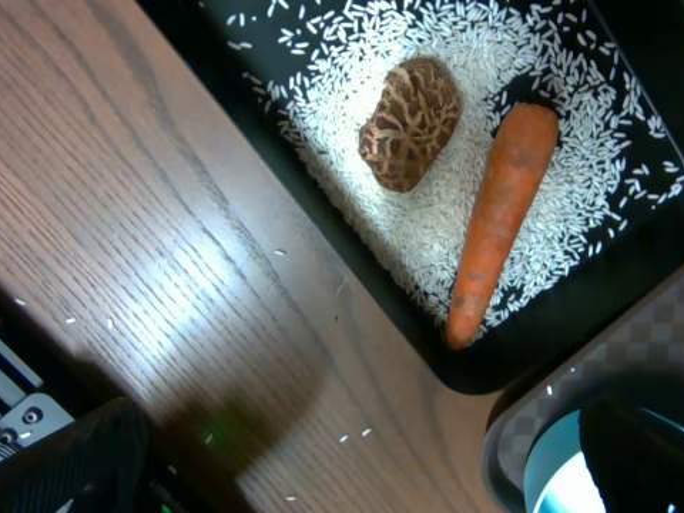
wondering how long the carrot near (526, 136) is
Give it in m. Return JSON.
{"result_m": 0.135}
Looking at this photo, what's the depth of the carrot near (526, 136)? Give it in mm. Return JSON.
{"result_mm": 221}
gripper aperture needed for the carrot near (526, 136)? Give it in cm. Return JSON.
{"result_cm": 2.4}
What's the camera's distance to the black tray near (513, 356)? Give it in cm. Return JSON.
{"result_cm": 26.3}
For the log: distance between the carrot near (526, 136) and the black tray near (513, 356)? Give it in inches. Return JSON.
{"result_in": 4.8}
